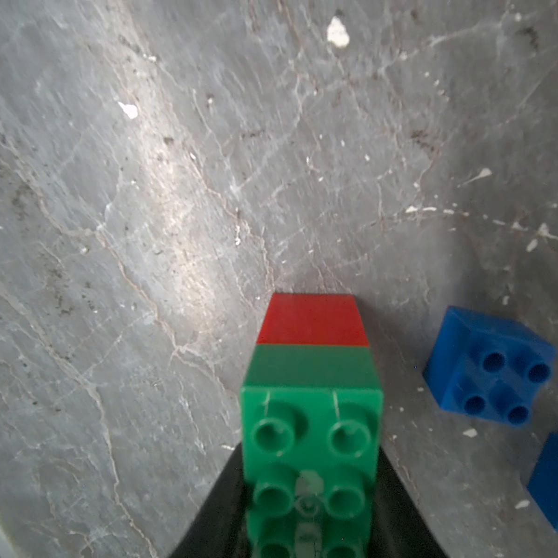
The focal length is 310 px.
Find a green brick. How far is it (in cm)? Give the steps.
Pixel: (312, 435)
Edges: (242, 451), (377, 451)
Apparent size = 377 - 242 = 135 px
Physical size ≈ 2.9 cm
Distance = focal length × physical size / apparent size = 310 × 2.9 / 135 = 6.7 cm
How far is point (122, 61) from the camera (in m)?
0.102
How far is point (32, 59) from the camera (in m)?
0.102
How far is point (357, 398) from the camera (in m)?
0.066
